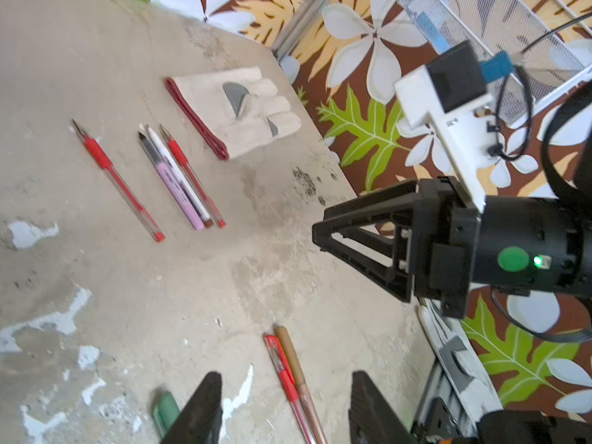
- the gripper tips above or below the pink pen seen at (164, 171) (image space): below
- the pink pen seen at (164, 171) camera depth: 32.7 cm
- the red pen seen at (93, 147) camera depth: 28.6 cm
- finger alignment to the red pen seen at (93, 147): 18.1 cm to the left, 1.7 cm up
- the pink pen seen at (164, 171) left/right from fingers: 12.8 cm to the left
